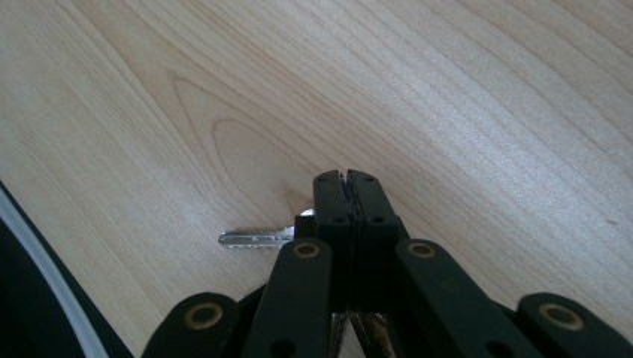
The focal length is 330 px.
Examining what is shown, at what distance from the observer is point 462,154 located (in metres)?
0.112

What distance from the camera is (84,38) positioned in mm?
149

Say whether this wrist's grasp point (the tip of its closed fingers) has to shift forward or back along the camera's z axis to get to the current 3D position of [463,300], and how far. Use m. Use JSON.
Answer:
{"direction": "back", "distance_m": 0.057}

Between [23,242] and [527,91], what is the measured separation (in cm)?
22.6

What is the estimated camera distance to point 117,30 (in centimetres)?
14.5

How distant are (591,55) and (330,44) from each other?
0.283 ft

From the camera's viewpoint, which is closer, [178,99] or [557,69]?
[557,69]

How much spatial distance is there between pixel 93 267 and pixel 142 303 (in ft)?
0.098

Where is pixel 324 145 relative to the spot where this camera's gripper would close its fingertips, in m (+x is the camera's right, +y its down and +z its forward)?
(-0.006, -0.019, 0.011)

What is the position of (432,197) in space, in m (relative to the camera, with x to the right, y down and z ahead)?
(0.041, 0.007, 0.114)

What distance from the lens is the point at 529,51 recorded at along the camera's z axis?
0.108 metres

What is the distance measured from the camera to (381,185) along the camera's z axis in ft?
0.371

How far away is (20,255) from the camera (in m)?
0.157

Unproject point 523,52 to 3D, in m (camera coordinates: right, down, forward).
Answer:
(0.070, -0.042, 0.108)

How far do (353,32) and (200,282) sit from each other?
11.6 centimetres

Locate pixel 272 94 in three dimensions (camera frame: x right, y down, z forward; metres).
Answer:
(-0.017, -0.033, 0.128)

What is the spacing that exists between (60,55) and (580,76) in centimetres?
21.4

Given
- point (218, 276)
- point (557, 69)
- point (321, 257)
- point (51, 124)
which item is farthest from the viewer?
point (51, 124)

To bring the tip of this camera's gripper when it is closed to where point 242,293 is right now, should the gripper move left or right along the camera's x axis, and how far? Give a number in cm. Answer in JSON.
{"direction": "left", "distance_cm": 3.8}

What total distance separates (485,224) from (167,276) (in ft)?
0.415

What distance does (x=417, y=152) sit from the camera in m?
0.115

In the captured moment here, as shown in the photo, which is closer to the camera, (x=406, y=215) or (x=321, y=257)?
(x=321, y=257)

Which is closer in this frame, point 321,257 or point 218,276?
point 321,257

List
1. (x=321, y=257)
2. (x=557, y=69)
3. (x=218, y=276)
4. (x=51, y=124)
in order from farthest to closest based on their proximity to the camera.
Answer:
(x=51, y=124)
(x=218, y=276)
(x=557, y=69)
(x=321, y=257)

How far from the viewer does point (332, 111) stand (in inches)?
4.82

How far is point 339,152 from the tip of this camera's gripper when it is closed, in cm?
1.9

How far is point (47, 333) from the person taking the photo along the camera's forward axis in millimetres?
152
